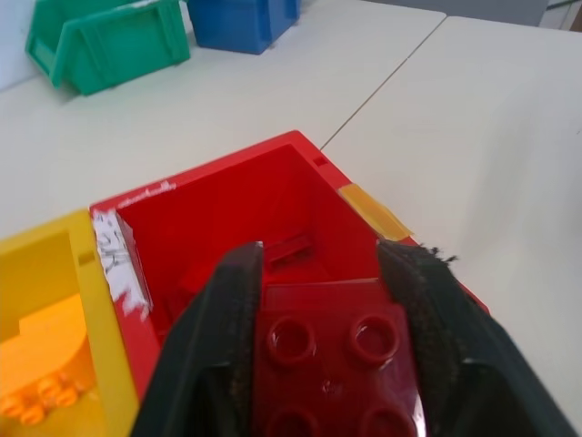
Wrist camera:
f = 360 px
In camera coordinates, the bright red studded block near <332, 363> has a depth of 0.069 m.
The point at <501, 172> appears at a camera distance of 0.279 m.
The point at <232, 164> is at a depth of 0.193 m.
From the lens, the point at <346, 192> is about 0.170 m away.
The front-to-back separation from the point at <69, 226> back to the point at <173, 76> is 0.268 m.
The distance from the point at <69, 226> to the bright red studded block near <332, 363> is 0.156 m.
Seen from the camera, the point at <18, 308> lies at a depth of 0.180 m.
